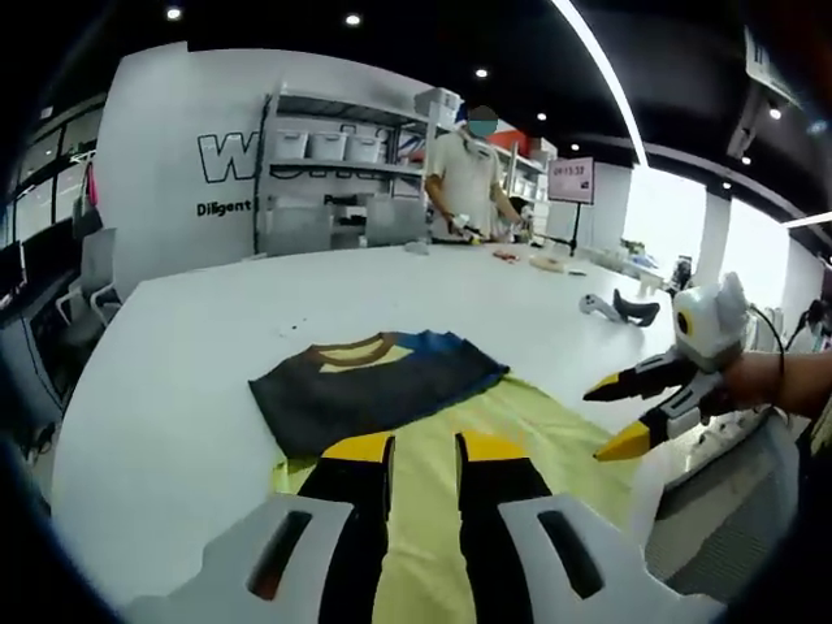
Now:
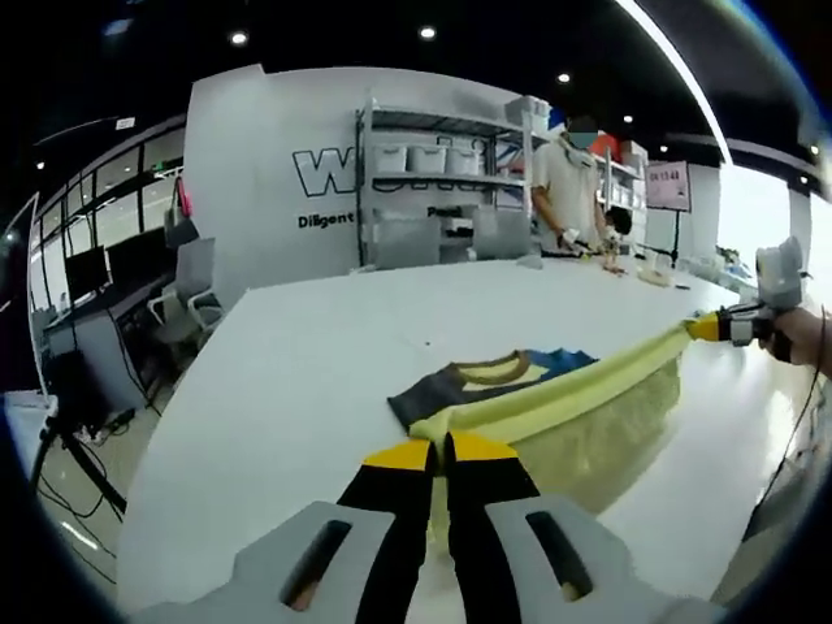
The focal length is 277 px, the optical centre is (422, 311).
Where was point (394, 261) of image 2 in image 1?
[284, 249]
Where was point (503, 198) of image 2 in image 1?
[401, 187]
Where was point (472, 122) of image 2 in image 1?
[379, 111]
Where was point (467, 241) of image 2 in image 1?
[359, 229]
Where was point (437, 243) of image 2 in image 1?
[329, 231]
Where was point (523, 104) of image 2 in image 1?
[433, 96]
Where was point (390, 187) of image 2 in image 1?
[288, 174]
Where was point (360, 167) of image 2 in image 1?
[261, 152]
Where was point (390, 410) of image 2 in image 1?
[251, 393]
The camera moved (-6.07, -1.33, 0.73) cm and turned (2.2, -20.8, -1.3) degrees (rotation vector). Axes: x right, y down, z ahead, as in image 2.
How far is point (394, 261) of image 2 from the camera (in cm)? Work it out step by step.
Same point in image 1: (284, 249)
Lens distortion: too large to triangulate
Depth ≈ 198.9 cm
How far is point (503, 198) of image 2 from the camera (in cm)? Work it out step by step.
Same point in image 1: (401, 187)
Lens distortion: too large to triangulate
Depth ≈ 292.6 cm
